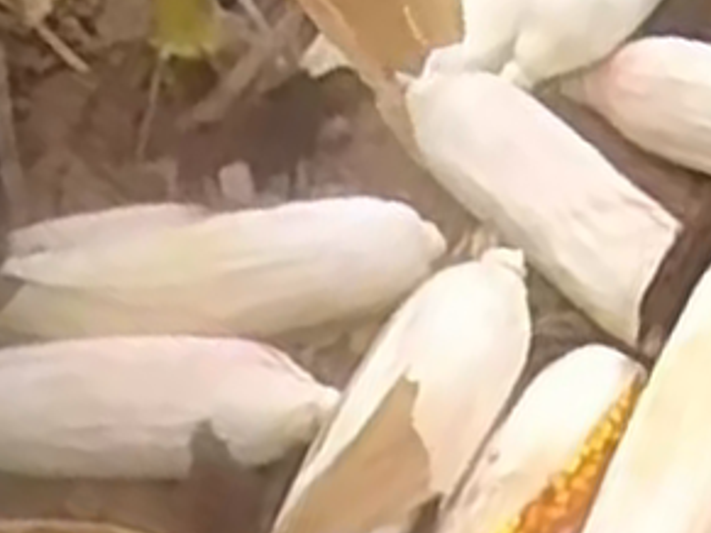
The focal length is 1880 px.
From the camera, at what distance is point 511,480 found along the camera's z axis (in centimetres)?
78.4

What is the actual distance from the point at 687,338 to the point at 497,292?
9.1cm

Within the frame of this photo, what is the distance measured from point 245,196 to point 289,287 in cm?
6.9

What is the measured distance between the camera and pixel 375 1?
0.639 m

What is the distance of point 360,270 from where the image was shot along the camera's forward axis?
2.827 feet

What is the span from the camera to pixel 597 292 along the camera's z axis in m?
0.846

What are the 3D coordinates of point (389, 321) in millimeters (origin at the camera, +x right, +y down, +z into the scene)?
(16, 25, 852)

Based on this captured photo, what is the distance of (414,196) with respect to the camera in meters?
0.948

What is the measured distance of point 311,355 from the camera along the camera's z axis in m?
0.864

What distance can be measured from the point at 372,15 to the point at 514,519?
238 mm

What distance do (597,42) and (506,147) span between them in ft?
0.243

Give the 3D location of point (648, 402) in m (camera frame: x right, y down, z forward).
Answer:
(0.124, 0.058, 0.792)

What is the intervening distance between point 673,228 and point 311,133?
0.682 feet

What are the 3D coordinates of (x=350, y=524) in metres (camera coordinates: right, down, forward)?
(-0.002, 0.103, 0.760)

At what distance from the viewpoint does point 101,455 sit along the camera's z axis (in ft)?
2.763

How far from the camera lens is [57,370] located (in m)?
0.846

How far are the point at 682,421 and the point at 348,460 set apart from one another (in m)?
0.139

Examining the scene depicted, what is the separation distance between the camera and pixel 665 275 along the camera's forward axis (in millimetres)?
819
